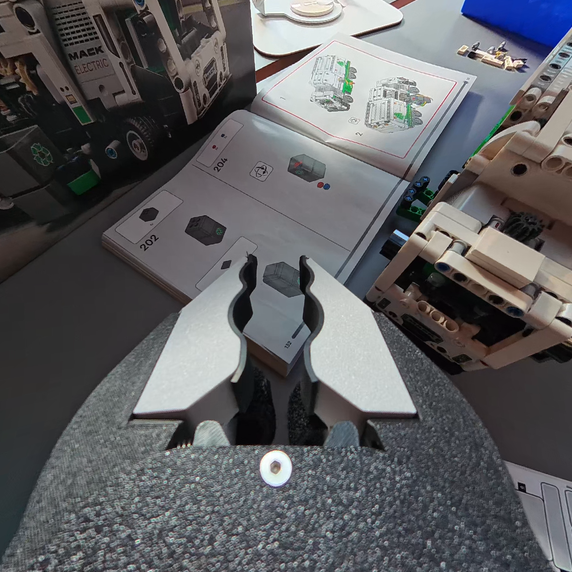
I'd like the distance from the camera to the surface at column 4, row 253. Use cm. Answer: 17.8 cm
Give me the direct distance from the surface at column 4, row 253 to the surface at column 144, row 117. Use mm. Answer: 143 mm
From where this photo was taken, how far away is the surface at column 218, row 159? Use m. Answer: 0.233 m
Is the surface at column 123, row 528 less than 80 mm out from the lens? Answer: yes
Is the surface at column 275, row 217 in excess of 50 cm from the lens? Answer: no
